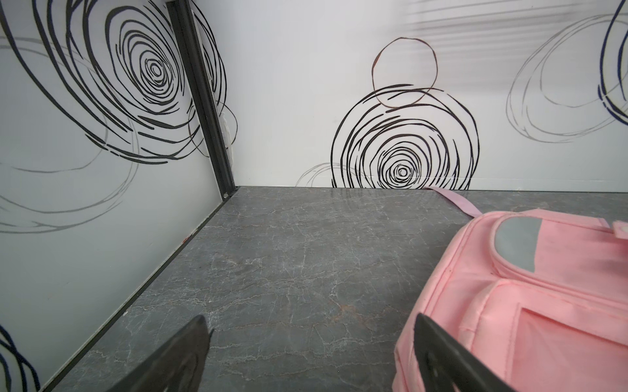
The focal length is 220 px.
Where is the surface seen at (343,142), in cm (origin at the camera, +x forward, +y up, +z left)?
(50.5, 12.3, -7.2)

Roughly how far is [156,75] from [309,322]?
1.466ft

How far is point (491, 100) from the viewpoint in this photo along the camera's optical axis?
42.2 centimetres

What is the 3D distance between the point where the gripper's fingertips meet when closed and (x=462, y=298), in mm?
140

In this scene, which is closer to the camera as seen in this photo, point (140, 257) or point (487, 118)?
point (140, 257)

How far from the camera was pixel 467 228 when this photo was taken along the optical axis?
24.9 centimetres

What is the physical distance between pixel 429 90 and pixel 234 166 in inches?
18.67

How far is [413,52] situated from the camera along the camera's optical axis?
1.352 ft

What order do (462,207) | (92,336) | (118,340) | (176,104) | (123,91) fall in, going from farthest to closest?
(176,104) → (462,207) → (123,91) → (92,336) → (118,340)

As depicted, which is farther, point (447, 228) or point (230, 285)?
point (447, 228)

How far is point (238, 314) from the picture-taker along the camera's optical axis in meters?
0.252

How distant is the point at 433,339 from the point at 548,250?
0.671 feet

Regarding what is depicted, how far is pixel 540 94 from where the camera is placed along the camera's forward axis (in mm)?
405

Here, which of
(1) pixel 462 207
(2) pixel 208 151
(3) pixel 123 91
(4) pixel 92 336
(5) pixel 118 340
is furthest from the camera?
(2) pixel 208 151

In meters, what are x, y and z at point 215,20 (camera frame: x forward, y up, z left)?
(0.444, 0.341, 0.197)

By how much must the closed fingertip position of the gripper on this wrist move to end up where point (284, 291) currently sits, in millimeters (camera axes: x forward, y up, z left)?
(179, -56, 34)

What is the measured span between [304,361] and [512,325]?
0.543 feet

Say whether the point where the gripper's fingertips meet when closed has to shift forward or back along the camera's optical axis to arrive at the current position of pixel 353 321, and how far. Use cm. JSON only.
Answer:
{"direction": "forward", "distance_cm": 14.3}

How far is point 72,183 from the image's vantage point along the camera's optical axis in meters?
0.267

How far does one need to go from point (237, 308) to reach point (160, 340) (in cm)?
7.9

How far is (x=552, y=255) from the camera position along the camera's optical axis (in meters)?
0.189

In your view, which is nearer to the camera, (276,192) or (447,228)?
(447,228)

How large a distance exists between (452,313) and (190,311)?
0.880ft

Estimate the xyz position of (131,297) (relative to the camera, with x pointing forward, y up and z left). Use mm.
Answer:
(332, -138, 274)

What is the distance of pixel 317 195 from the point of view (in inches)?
18.60

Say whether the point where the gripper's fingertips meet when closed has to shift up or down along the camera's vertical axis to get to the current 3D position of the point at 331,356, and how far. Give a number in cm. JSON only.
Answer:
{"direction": "down", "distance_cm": 8.9}

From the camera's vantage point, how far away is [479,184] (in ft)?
1.601
